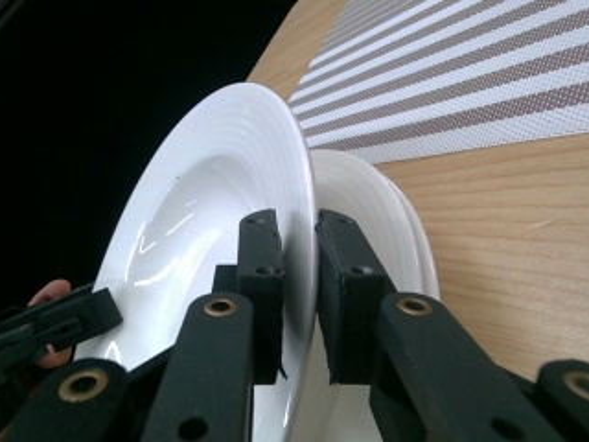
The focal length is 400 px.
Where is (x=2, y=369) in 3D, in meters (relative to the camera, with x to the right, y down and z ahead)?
(-0.152, 0.077, 0.195)

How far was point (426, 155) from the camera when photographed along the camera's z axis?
0.206 m

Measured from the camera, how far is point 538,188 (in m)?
0.153

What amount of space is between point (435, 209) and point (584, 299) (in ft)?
0.230

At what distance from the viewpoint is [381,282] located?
75mm

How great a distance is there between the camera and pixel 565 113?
0.533 ft

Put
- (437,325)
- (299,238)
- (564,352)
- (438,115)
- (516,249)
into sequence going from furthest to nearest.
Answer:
(438,115) > (516,249) > (564,352) > (299,238) > (437,325)

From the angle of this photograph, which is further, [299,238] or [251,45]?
[251,45]

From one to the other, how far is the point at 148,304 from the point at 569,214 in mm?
207

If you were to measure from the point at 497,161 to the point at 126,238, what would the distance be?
0.209 metres

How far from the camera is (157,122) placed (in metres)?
1.107

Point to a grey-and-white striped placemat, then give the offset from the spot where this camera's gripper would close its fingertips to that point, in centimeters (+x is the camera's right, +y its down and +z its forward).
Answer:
(497,74), offset (9.8, -7.7, 8.8)

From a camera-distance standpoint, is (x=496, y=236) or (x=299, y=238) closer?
(x=299, y=238)

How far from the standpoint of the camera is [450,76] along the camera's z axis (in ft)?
0.746

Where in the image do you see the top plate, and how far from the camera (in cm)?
(214, 185), 20.7 cm

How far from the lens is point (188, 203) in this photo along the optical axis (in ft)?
0.736

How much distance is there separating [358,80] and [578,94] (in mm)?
166

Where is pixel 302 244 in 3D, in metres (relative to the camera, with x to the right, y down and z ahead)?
(0.002, 0.005, 0.095)

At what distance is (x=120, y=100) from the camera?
3.432ft
